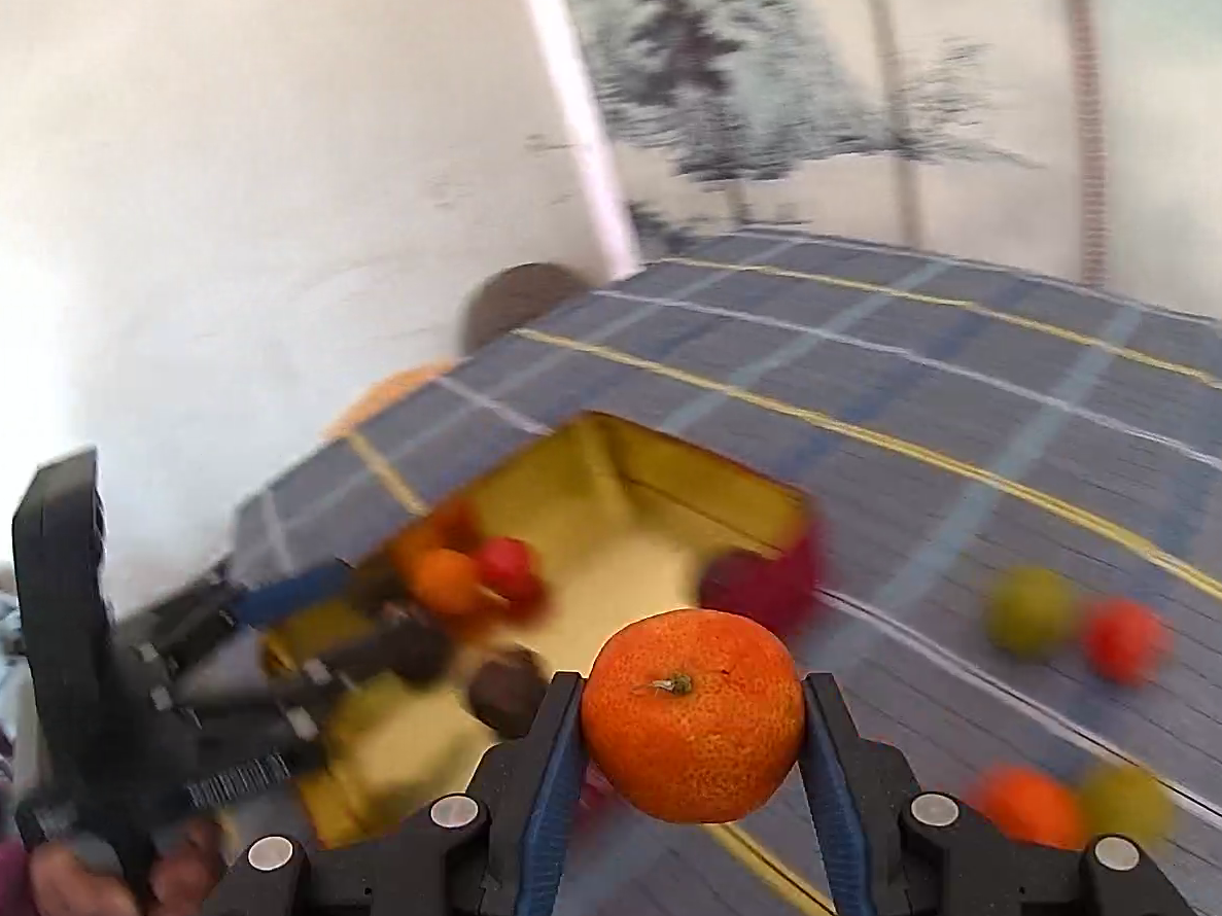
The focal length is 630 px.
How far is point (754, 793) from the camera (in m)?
0.098
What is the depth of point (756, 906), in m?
0.181
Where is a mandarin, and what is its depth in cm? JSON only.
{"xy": [693, 699], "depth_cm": 9.7}
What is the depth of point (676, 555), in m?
0.322
